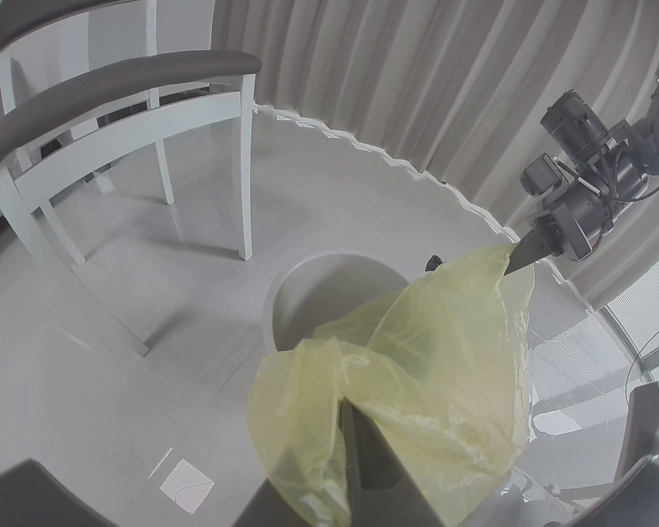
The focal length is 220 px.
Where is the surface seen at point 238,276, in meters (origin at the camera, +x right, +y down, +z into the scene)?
(-0.229, 0.029, 0.540)

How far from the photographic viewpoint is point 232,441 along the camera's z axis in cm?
31.0

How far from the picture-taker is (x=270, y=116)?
144.4 centimetres

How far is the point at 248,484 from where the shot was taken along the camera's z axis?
265 mm

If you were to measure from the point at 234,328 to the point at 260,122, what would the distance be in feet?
4.545

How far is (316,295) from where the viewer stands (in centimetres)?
37.1

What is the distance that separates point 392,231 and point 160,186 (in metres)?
0.886

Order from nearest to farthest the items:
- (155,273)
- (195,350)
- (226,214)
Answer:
(195,350) → (155,273) → (226,214)

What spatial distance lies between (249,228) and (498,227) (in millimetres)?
1359

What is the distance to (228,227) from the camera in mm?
643

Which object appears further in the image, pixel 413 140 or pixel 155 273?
pixel 413 140

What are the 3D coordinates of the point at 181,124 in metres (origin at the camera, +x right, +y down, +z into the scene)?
(-0.192, -0.186, 0.238)

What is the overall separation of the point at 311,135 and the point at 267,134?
0.268 m

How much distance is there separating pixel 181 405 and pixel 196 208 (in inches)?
22.75

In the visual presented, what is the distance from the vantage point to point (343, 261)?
0.337 metres

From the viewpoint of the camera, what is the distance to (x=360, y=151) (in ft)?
4.245

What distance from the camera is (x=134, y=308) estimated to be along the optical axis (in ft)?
1.357

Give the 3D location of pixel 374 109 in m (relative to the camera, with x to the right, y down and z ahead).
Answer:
(0.258, -0.906, 1.175)

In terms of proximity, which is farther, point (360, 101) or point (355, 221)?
point (360, 101)

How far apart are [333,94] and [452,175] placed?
88.4 cm

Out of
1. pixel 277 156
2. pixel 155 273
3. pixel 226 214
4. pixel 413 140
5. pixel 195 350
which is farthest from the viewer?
pixel 413 140

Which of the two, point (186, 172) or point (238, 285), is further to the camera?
point (186, 172)

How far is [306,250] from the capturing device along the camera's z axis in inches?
25.72
